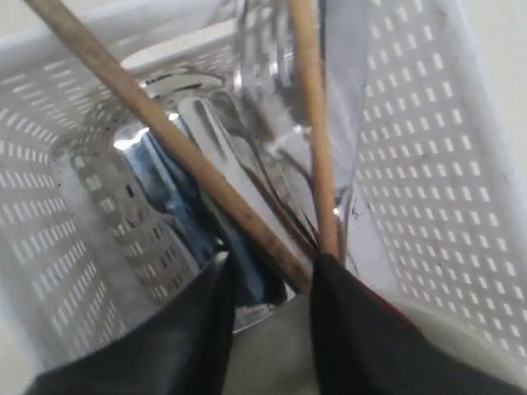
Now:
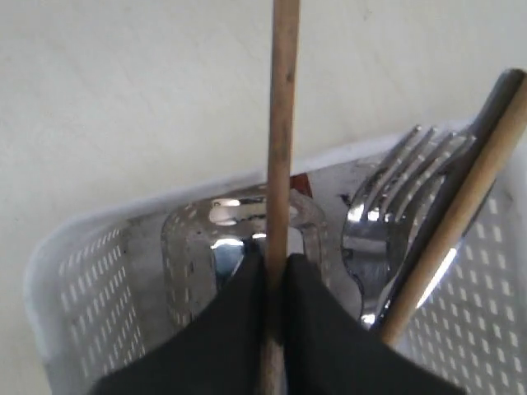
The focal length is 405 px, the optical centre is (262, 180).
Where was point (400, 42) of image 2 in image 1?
out of view
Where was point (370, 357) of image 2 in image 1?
on the gripper
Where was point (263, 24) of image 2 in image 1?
out of view
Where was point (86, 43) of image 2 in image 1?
out of view
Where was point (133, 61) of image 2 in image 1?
out of view
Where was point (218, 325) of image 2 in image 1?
on the gripper
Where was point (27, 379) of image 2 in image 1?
out of view
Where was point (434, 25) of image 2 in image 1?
out of view
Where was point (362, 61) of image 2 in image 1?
out of view
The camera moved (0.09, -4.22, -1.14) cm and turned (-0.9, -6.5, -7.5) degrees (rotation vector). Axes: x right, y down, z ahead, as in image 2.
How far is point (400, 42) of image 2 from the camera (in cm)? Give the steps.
Match in image 1: out of view, so can't triangulate
Estimated depth ≈ 21.3 cm
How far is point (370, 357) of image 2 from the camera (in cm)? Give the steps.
Match in image 1: it moves with the camera, so can't triangulate
Estimated depth ≈ 6.6 cm
